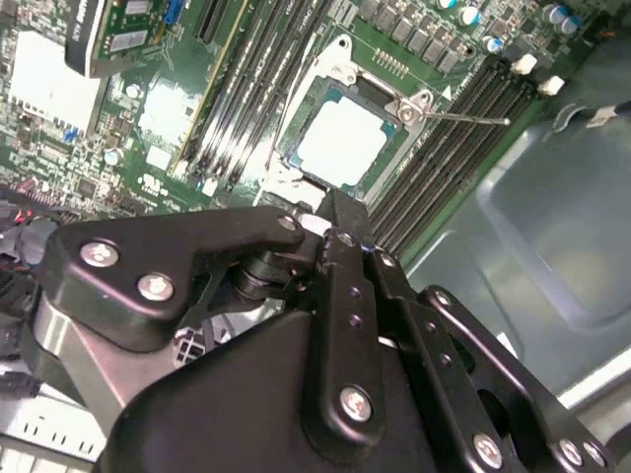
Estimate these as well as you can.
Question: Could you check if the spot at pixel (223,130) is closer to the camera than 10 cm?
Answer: no

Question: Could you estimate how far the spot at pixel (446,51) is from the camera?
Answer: 21.2 cm

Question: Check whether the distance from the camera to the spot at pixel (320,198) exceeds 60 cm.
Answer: no

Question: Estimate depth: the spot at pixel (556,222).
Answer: 18.7 cm

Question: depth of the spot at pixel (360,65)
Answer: 22.0 cm

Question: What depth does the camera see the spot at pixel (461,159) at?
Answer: 24.4 cm

